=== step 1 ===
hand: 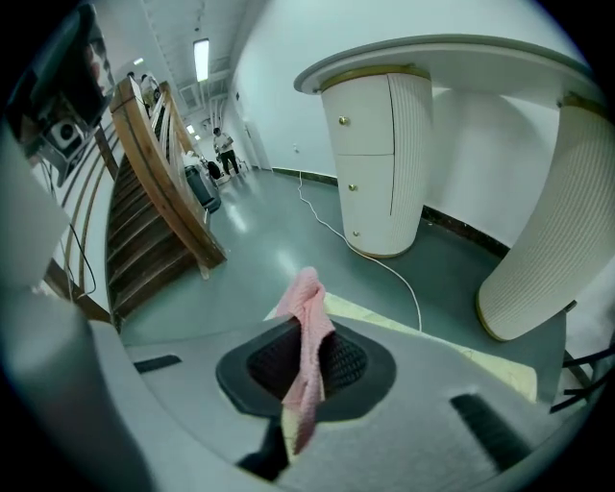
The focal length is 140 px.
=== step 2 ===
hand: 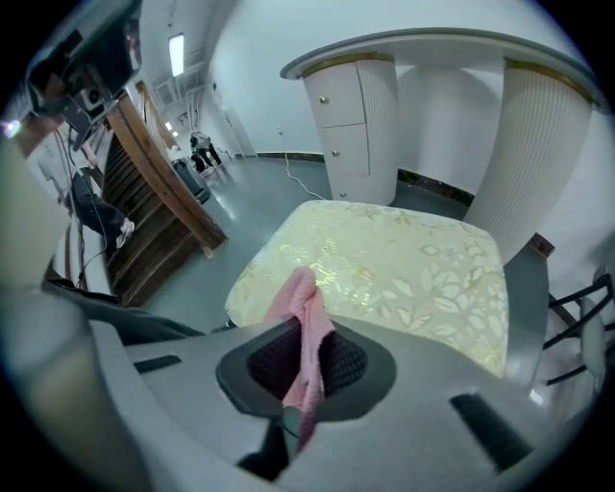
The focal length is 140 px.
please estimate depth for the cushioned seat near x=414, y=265 about 138 millimetres
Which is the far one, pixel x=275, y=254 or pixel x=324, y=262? pixel x=275, y=254
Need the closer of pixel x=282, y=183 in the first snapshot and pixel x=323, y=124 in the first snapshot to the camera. pixel x=323, y=124 in the first snapshot
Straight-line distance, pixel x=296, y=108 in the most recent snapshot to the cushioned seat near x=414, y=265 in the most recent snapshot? about 1738 millimetres
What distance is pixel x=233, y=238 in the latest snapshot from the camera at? about 1020 millimetres
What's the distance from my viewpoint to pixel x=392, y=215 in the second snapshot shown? about 190 millimetres
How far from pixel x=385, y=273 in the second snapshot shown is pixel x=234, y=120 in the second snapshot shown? about 3756 millimetres
